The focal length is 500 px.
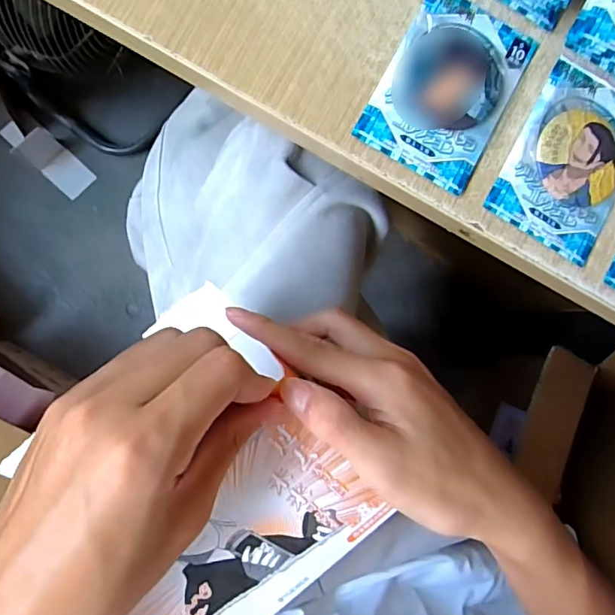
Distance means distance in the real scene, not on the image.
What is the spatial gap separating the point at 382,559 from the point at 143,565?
22.0 centimetres

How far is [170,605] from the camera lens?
0.277 meters

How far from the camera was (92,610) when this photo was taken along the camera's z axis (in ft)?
0.590

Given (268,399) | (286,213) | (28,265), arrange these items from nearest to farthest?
(268,399) → (286,213) → (28,265)

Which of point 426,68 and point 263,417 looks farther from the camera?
point 426,68

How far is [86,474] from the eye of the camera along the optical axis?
173 mm

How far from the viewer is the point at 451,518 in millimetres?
225

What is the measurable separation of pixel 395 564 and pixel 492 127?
1.004 feet

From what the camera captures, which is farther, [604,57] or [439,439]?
[604,57]

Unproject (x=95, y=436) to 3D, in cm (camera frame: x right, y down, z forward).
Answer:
(-7.2, 4.3, 17.6)

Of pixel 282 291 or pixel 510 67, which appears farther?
pixel 282 291

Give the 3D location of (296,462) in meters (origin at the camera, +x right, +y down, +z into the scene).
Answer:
(-0.005, 0.078, 0.257)

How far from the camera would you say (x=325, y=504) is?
0.271m

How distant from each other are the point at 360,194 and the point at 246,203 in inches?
3.16

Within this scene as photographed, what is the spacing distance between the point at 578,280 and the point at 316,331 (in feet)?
0.513

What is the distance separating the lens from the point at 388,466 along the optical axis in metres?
0.220

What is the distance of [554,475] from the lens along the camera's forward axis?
2.057ft

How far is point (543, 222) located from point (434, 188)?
65 mm

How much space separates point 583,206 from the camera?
275 millimetres

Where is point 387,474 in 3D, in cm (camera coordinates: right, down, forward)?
(3.6, 7.3, 22.0)

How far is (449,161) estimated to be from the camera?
0.880 feet

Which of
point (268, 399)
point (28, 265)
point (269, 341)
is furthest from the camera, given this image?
point (28, 265)

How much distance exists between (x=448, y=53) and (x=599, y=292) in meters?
0.163
